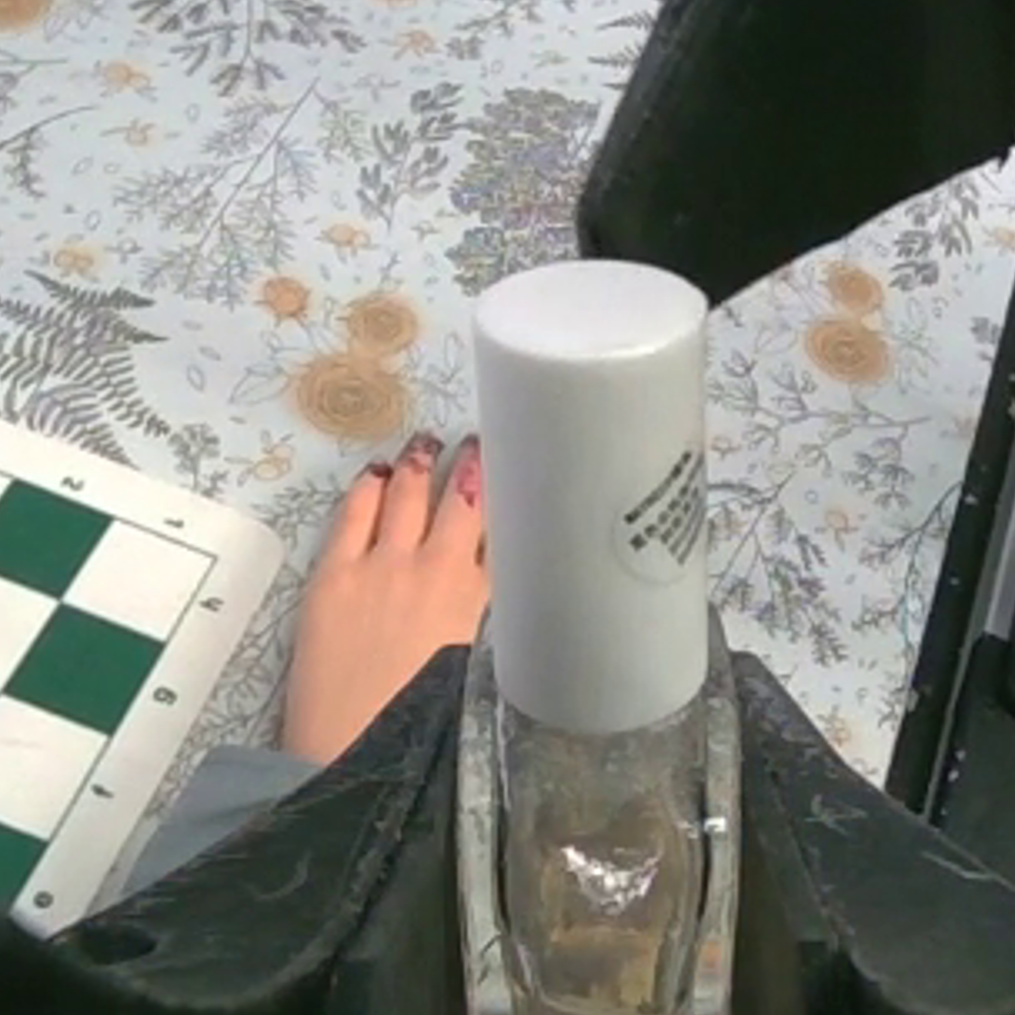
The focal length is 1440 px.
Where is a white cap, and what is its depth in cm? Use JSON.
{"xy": [589, 328], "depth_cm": 9.1}
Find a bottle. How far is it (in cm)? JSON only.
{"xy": [599, 736], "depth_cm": 10.4}
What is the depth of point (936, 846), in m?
0.093
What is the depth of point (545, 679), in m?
0.102
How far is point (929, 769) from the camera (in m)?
0.510
